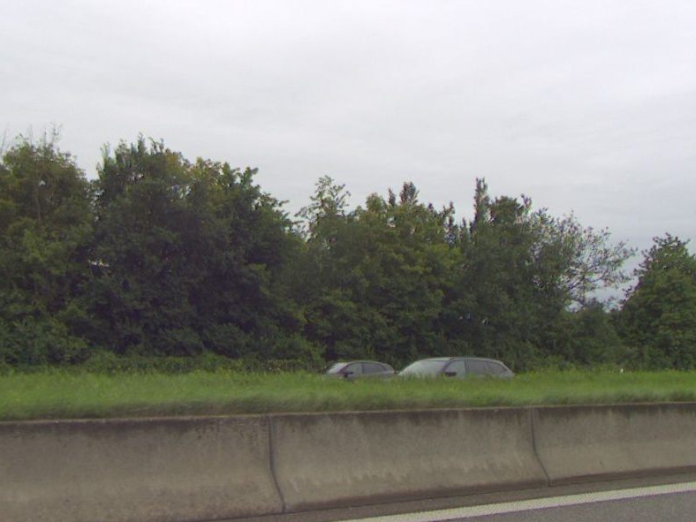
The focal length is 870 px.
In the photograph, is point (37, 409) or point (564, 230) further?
point (564, 230)

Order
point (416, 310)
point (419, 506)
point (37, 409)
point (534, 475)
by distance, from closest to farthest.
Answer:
point (37, 409)
point (419, 506)
point (534, 475)
point (416, 310)

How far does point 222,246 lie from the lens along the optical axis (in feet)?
139

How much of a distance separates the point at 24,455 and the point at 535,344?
56.4m

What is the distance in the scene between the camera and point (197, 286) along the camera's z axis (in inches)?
1874

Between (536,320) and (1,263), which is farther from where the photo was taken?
(536,320)

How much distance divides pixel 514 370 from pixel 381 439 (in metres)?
6.16

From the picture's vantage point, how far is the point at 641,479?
10012mm

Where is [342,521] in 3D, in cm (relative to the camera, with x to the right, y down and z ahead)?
(-4, 199, 692)

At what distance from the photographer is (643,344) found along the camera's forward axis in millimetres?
69146

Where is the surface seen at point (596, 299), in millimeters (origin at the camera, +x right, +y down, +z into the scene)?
(16137, 2630, 62625)

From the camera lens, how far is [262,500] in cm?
726

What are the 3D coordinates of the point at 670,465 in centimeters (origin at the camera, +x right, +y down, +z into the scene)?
(377, 237, 1120)

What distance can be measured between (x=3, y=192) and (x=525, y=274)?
3724 cm

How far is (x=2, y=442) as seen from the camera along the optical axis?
5.95 metres

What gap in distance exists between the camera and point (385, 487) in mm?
8222

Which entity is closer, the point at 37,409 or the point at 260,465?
the point at 37,409

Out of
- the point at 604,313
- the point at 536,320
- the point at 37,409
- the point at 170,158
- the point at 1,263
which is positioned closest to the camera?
the point at 37,409

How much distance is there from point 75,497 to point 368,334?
4365 centimetres

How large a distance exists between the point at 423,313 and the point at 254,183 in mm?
13249

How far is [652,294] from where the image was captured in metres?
73.0

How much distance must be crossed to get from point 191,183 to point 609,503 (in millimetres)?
34731

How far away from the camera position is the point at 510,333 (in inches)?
2244
